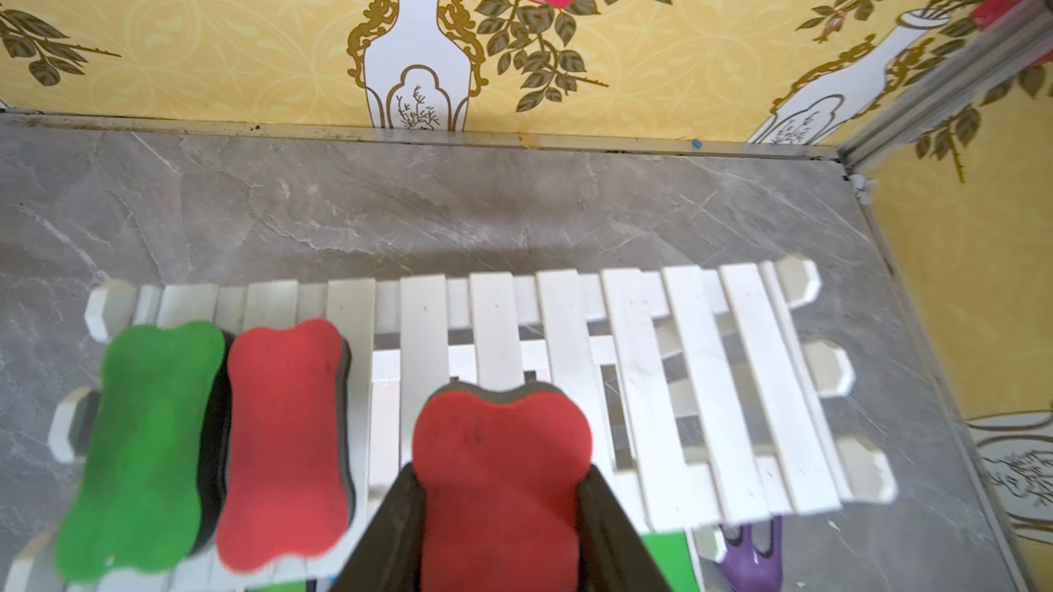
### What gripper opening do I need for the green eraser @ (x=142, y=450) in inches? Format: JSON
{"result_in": 1.6}

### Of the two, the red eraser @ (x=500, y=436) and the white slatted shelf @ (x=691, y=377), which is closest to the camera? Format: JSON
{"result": "red eraser"}

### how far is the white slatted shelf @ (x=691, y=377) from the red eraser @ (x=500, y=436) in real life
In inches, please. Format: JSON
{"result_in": 5.3}

